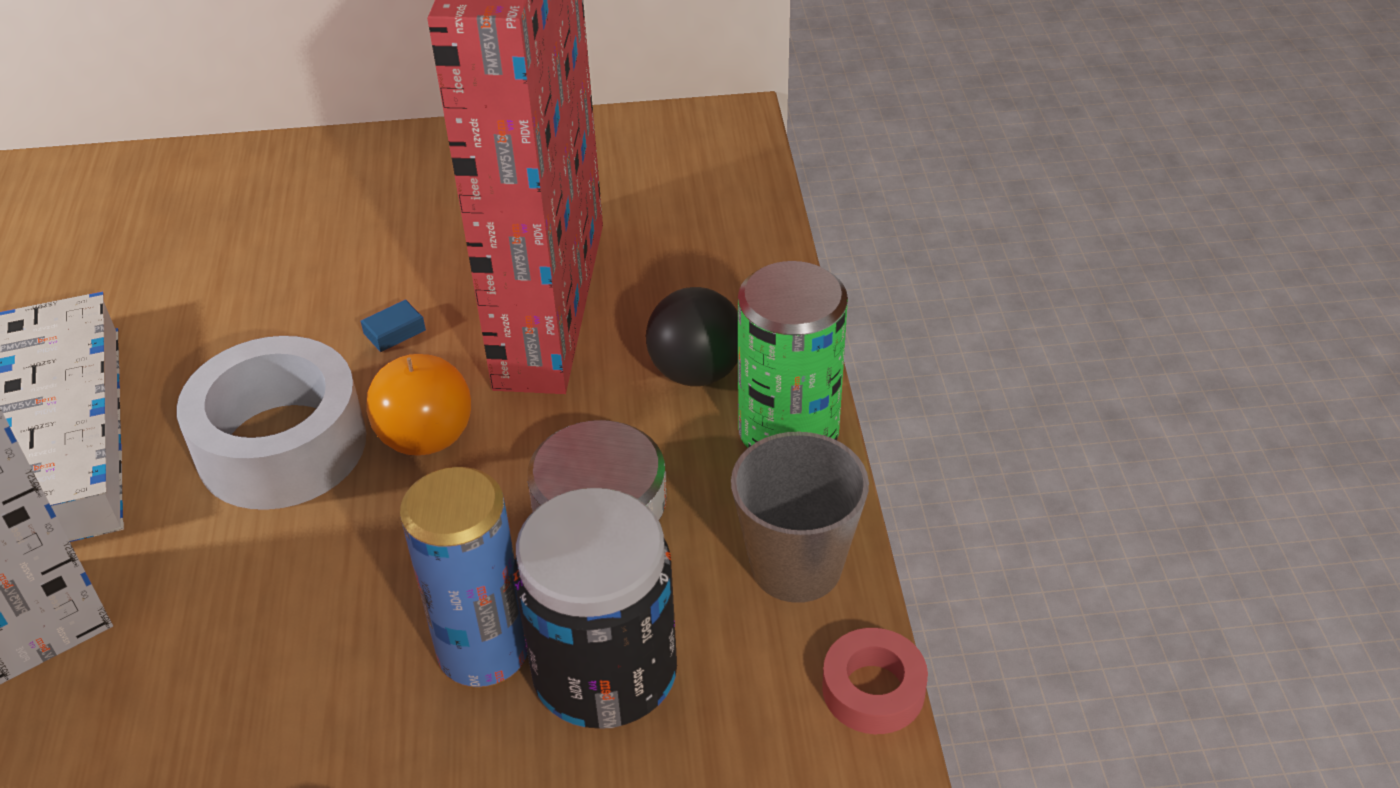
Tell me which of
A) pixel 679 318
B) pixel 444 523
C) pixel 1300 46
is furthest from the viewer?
pixel 1300 46

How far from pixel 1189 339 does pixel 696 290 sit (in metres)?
1.209

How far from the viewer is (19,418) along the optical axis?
92.9cm

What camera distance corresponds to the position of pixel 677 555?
0.883m

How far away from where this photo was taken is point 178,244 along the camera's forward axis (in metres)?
1.108

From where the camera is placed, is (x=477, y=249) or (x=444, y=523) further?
(x=477, y=249)

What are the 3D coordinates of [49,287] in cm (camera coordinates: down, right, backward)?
(-7.9, -48.3, -107.5)

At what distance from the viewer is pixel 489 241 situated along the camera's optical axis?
0.893 meters

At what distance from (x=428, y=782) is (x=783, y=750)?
19.2 centimetres

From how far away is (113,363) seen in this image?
3.291ft

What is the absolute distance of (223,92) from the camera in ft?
3.890

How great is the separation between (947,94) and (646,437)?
1.642 metres

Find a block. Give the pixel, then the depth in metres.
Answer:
[393, 325], 1.014 metres

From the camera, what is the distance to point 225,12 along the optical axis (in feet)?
3.728

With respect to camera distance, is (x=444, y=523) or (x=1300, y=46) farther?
(x=1300, y=46)

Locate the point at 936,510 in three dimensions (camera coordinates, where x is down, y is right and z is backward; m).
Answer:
(0.142, 0.288, -1.762)

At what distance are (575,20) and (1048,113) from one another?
155.9cm

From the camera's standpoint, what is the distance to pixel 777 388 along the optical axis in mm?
881
